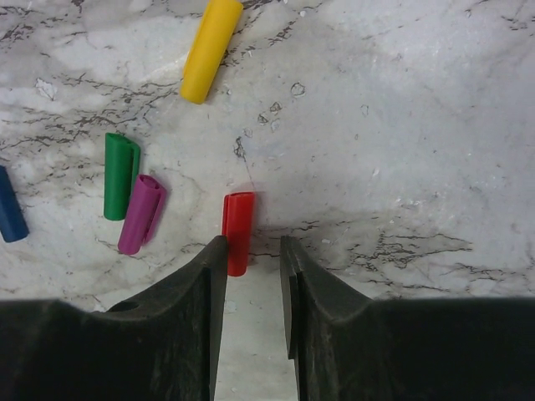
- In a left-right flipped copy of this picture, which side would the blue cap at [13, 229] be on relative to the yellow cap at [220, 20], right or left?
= right
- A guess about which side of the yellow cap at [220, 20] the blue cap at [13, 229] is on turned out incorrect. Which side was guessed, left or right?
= right
